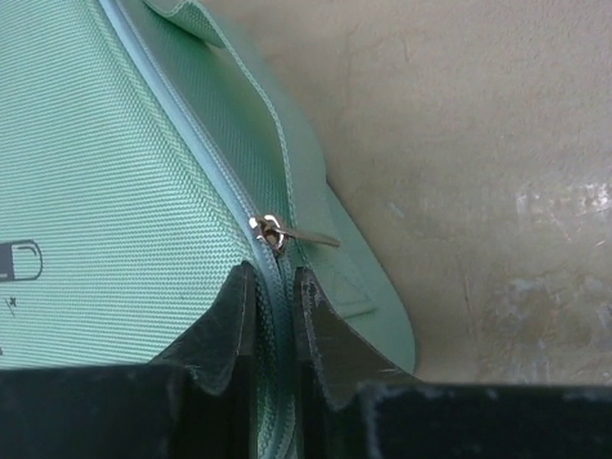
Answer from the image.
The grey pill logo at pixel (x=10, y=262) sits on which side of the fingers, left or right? My answer: left.
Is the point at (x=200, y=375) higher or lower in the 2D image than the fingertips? In the 2D image, the point at (x=200, y=375) appears lower than the fingertips.
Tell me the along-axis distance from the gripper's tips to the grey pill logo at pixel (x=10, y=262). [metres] Around 0.034m to go.
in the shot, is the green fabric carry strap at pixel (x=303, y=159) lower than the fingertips No.
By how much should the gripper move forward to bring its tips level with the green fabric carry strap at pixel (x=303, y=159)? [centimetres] About 4.0cm, forward only.
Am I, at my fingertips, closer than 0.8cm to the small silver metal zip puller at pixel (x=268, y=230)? no
